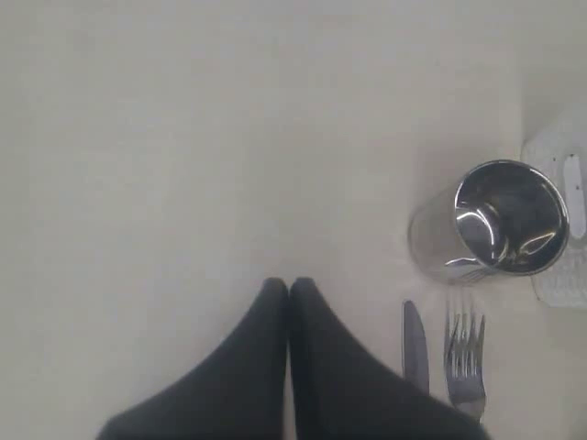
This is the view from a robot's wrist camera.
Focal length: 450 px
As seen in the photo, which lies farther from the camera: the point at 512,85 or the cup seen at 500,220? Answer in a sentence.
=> Given the point at 512,85 and the cup seen at 500,220, the farther one from the lens is the point at 512,85.
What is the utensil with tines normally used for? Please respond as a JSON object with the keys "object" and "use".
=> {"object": "fork", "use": "picking up and eating food"}
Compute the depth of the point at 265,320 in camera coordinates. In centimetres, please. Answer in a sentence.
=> The scene depth at the point at 265,320 is 9.0cm.
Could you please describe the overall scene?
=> The view looks down on a pale, mostly empty surface, with the dark fingers of a gripper reaching in from the bottom edge. On the right side are a shiny metal cup, a knife, a fork and part of a white object with a slot in it.
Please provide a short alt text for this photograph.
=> A shiny metal cup and cutlery rest on a pale surface, with dark gripper fingers in the foreground.
